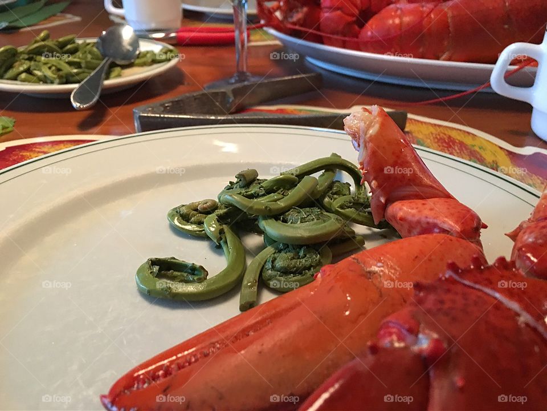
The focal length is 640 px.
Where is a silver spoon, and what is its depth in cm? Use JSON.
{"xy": [111, 52], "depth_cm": 51.4}
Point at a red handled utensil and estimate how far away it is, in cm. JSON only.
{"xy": [194, 36], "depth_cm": 64.4}
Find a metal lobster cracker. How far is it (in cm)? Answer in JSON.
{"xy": [238, 103], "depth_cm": 46.6}
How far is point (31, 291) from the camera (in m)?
0.312
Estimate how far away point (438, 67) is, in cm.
49.5
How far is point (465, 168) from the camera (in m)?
0.367
